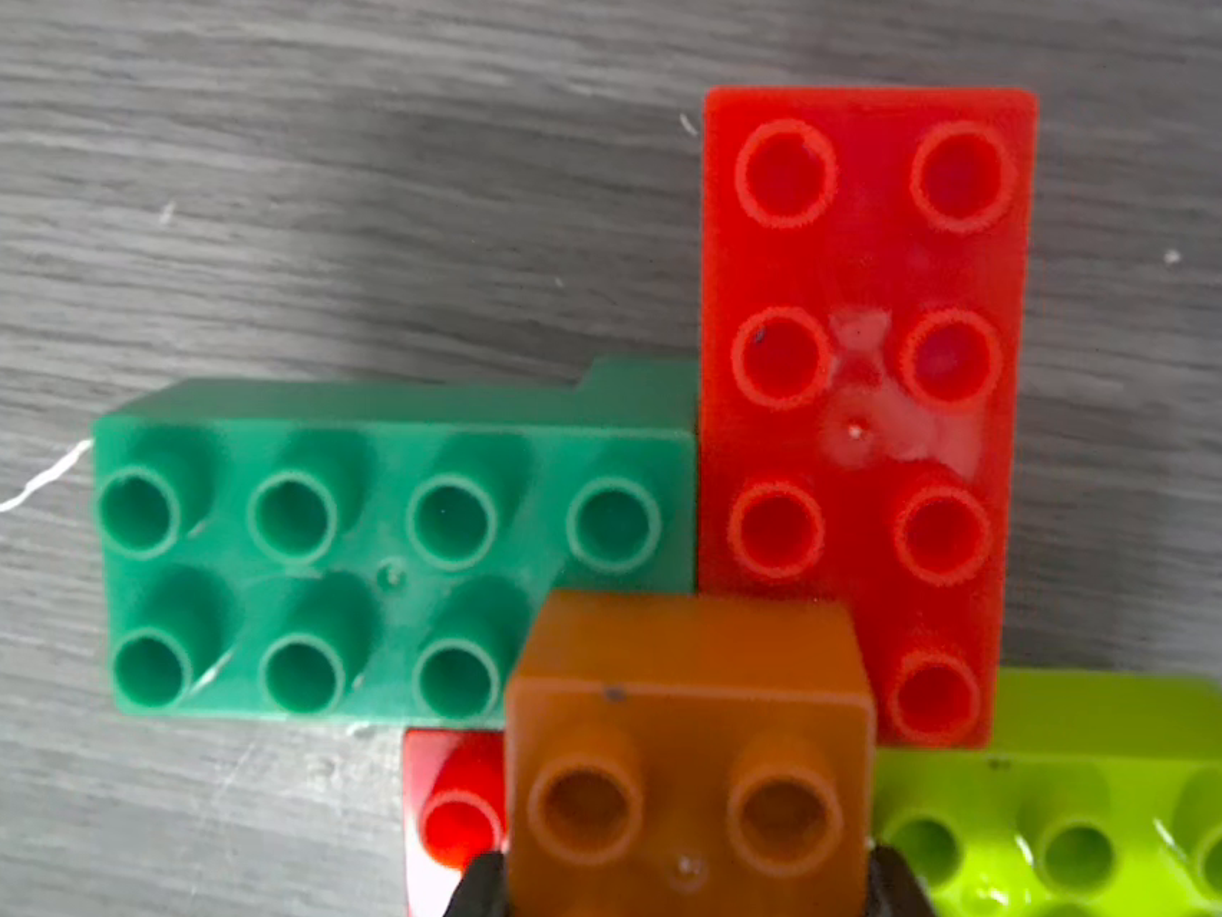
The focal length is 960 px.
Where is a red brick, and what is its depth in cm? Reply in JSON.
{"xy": [864, 373], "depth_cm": 9.3}
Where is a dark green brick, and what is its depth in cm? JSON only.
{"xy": [380, 553], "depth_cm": 10.1}
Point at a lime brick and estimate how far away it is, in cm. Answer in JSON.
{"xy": [1097, 861], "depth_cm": 10.4}
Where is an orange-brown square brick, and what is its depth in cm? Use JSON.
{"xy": [684, 817], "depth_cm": 8.1}
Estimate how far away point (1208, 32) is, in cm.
12.3
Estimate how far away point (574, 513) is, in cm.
9.5
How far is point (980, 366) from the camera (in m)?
0.09
